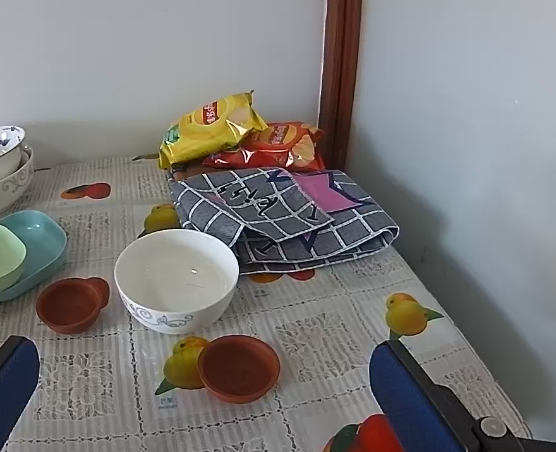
**Question:** pixel (124, 236) further than 100 cm from cam
(yes/no)
**Answer:** no

**Question:** How far from pixel (124, 236) is pixel (237, 431)? Use a full sentence.
**Answer:** The Euclidean distance from pixel (237, 431) to pixel (124, 236) measures 31.0 cm.

**Question:** Which one's further back, pixel (81, 5) or pixel (237, 431)? Use a full sentence.
**Answer:** Between pixel (81, 5) and pixel (237, 431), the one lying at greater depth is pixel (81, 5).

